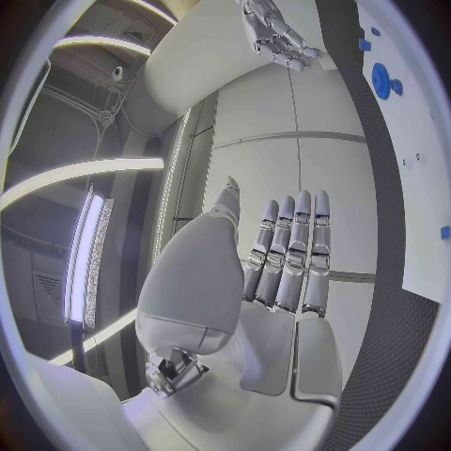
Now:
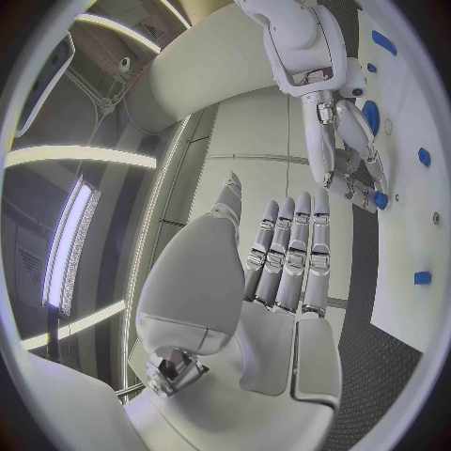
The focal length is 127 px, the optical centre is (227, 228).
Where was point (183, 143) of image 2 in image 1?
[187, 138]
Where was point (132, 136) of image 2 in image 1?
[135, 142]
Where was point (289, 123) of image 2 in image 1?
[294, 98]
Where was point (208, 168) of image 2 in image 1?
[216, 158]
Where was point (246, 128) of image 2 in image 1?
[250, 110]
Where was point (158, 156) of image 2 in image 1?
[164, 156]
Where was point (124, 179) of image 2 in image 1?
[134, 184]
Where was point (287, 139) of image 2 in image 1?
[294, 114]
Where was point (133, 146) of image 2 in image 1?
[138, 151]
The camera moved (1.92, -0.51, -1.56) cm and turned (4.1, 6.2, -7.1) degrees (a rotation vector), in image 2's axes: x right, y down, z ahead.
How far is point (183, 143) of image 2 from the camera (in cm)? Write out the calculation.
Match in image 1: (187, 138)
Lens distortion: too large to triangulate
Estimated depth ≈ 186.7 cm
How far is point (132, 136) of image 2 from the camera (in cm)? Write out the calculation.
Match in image 1: (135, 142)
Lens distortion: too large to triangulate
Estimated depth ≈ 145.0 cm
